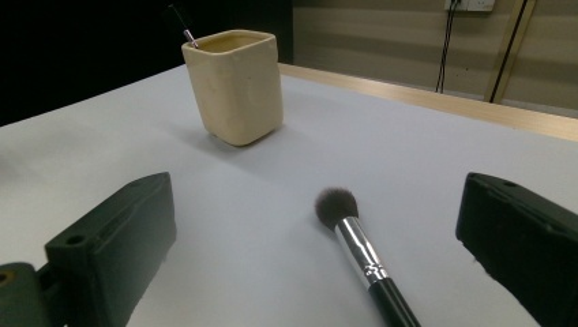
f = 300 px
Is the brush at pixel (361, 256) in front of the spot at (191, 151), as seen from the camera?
Yes
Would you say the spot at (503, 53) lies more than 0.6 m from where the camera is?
Yes
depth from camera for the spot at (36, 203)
About 0.293 m
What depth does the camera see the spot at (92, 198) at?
About 0.291 m
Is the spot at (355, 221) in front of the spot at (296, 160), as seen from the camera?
Yes
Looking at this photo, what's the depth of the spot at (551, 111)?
About 1.169 m
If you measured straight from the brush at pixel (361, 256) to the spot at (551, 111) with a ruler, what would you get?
About 1.424 m
